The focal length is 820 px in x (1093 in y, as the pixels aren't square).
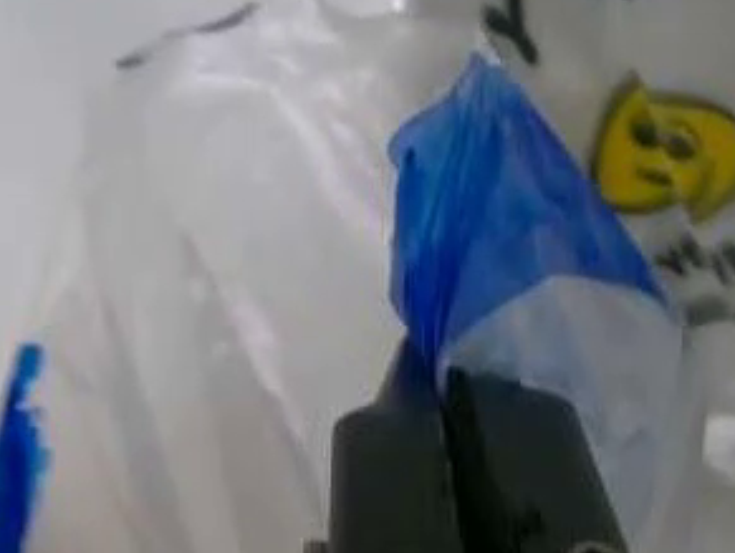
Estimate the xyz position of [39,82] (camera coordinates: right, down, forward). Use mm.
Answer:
(-226, -99, 567)

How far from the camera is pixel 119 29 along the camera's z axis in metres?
0.523

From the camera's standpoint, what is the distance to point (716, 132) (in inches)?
15.16

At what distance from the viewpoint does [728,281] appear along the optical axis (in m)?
0.435

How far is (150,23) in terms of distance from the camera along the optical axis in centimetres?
51.3

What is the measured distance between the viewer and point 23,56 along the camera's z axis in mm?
561

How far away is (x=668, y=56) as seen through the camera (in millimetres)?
376

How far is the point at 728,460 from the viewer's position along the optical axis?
491 millimetres

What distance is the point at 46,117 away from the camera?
22.85 inches

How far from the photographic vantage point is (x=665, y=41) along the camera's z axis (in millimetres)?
372

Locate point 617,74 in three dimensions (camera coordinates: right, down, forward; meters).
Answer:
(0.127, -0.077, 0.429)
